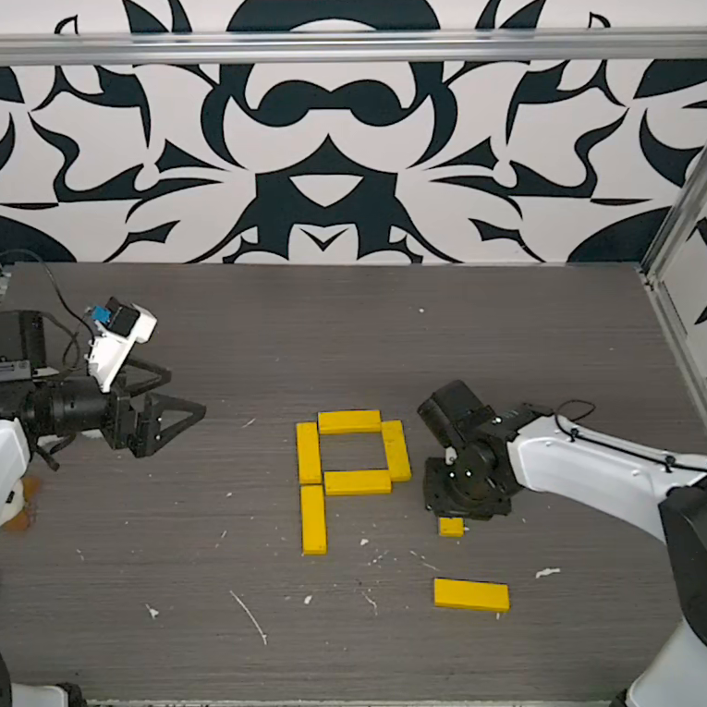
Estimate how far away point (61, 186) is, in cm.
114.0
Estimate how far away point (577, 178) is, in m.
1.148
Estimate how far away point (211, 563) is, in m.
0.906
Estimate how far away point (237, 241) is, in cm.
123.2
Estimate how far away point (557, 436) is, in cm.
63.8
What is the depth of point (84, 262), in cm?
125.5
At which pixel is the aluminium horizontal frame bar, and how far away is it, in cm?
(48, 46), 94.4 cm
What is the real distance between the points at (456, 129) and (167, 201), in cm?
47.6
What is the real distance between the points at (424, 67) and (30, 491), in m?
0.803
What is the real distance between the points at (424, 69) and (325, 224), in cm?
30.8
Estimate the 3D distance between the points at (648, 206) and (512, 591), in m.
0.698
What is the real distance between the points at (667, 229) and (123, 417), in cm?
97.5
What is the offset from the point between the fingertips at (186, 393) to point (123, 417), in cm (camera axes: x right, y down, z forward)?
-5.1, 1.8, -8.6
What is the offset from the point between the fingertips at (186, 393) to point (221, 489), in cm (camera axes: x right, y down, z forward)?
2.3, 14.5, 16.5
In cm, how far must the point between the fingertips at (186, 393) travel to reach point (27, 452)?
22.4
